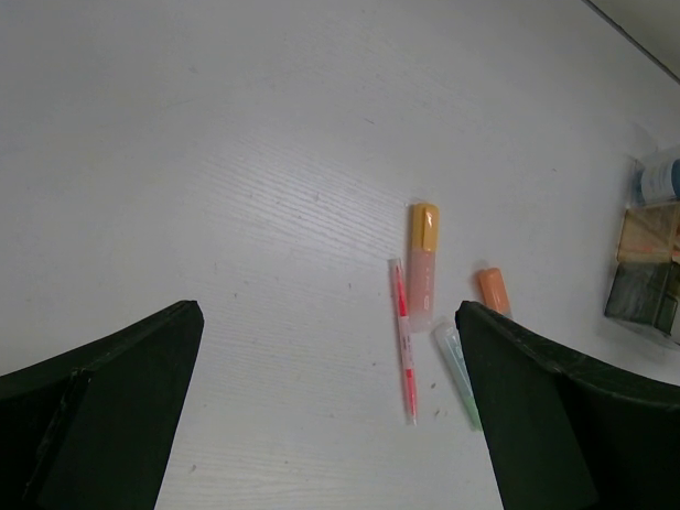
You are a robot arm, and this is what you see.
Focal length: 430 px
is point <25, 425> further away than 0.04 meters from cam Yes
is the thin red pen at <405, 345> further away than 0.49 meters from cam No
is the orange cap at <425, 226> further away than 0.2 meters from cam Yes
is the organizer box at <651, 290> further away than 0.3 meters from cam Yes
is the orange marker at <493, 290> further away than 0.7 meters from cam No
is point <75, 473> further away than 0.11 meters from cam No
